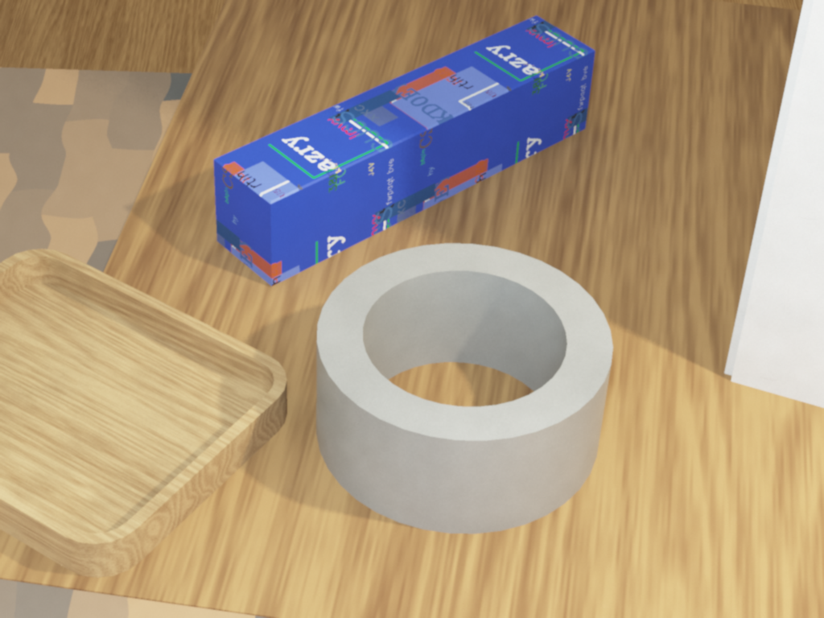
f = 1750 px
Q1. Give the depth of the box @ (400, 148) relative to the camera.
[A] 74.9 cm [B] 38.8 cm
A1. A

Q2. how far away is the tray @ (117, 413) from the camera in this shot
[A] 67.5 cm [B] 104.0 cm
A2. A

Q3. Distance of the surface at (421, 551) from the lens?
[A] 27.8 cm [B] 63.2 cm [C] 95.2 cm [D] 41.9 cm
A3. B

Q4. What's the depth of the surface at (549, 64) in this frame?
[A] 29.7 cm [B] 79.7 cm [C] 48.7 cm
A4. B

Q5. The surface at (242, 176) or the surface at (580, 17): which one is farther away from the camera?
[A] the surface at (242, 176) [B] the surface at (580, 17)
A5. B

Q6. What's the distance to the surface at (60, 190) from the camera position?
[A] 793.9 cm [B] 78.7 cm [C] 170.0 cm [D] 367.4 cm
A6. B

